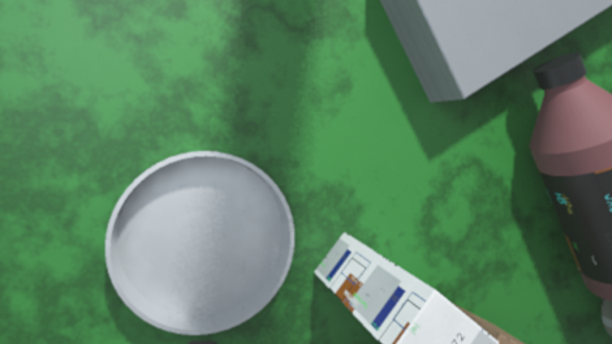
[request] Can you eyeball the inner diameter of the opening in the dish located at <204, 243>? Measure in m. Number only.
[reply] 0.101
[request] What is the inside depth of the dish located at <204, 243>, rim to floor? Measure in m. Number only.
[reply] 0.020
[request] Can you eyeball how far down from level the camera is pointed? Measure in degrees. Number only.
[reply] 74
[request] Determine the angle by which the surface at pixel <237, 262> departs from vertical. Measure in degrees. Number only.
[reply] 90
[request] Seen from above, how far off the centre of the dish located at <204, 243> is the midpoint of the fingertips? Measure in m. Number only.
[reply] 0.035
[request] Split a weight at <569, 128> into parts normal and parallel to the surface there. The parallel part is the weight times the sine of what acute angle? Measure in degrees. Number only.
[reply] 62
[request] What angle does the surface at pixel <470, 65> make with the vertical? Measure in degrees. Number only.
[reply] 90
